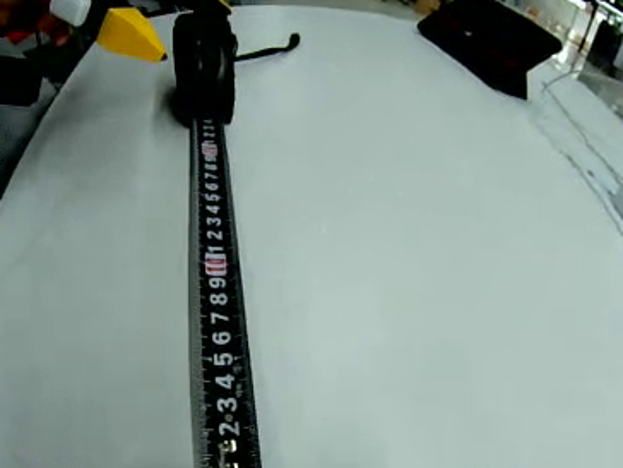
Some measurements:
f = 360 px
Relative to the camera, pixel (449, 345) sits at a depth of 17.5 cm.
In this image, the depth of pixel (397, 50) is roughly 44.6 cm.
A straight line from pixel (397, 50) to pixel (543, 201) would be 28.5 cm long.
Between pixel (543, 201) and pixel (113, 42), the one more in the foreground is pixel (113, 42).
